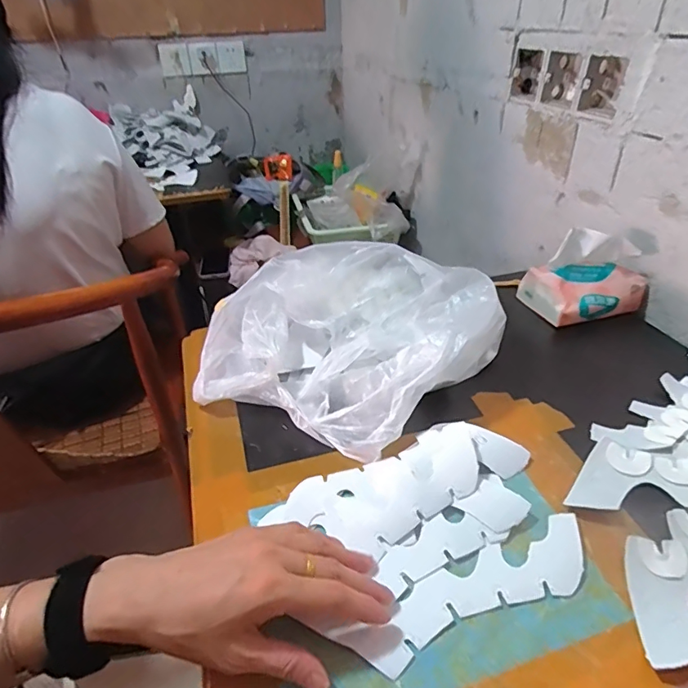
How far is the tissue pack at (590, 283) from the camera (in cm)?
64.4
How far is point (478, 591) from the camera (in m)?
0.344
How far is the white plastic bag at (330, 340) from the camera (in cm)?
53.6
